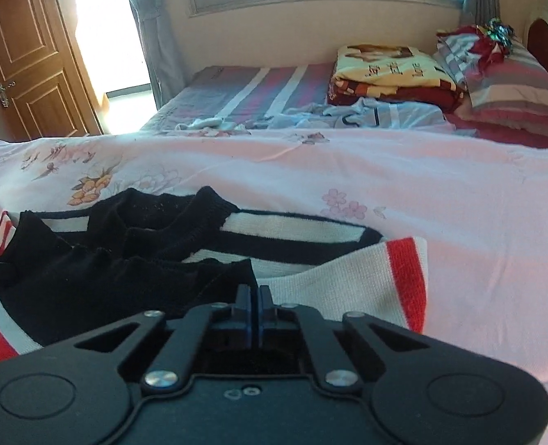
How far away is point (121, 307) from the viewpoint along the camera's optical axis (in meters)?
0.17

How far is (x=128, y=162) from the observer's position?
36.5 cm

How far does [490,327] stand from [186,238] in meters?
0.24

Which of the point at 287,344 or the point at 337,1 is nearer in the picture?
the point at 287,344

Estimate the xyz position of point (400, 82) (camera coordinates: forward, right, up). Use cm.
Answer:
(93.6, 45.2, 49.2)

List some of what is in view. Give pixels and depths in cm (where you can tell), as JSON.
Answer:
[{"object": "sweater", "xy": [117, 278]}, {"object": "wooden door", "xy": [27, 52], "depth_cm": 137.9}]

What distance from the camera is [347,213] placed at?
0.25 meters

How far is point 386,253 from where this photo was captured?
181mm

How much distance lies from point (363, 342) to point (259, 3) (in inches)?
70.89

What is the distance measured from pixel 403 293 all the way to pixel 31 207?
0.46 m

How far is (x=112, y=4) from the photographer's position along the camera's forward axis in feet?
6.38

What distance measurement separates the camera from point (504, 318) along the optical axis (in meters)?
0.16

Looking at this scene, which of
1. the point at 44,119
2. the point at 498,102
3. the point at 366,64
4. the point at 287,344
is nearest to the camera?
the point at 287,344

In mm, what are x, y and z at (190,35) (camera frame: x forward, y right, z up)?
(1573, -496, 1146)

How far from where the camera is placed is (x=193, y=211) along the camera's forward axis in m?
0.26

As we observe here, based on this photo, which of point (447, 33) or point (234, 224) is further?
point (447, 33)

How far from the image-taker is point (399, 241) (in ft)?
0.60

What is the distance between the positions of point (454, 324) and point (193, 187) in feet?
0.85
